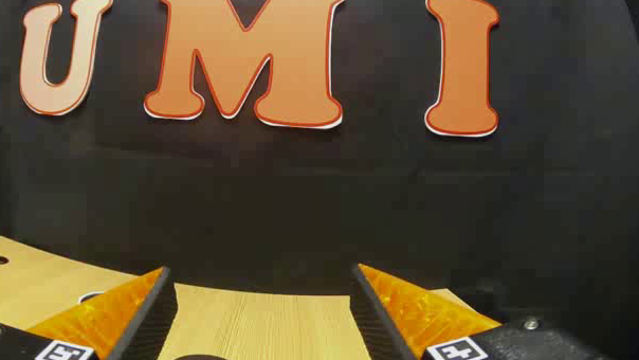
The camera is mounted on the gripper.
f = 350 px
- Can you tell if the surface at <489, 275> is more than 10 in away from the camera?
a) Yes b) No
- a) Yes
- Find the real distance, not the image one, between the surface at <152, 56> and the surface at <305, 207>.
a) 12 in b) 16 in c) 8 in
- b) 16 in
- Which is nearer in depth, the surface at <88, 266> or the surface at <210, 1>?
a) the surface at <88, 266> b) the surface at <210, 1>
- b) the surface at <210, 1>
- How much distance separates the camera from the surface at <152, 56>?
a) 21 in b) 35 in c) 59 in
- a) 21 in
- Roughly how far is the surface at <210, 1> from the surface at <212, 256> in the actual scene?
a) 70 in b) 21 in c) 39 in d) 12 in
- b) 21 in
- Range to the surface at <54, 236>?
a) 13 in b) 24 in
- b) 24 in
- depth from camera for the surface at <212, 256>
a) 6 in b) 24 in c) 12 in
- b) 24 in
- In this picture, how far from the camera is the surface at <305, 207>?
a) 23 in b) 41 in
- a) 23 in
